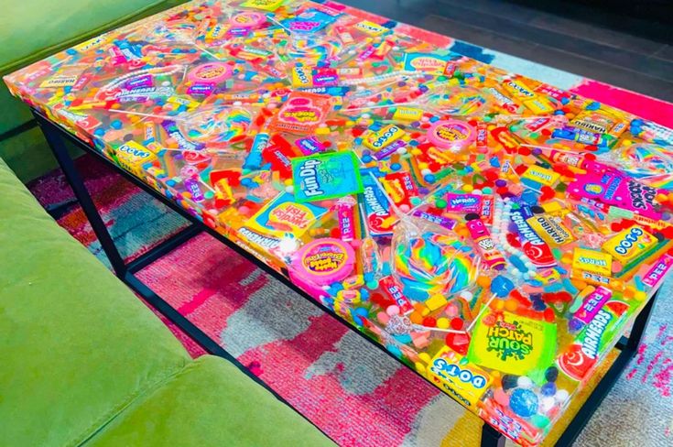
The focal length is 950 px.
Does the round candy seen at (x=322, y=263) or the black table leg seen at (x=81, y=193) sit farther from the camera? black table leg
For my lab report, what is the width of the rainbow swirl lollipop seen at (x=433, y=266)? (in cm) 9.5
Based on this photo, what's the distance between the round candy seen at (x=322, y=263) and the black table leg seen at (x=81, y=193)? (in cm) 61.6
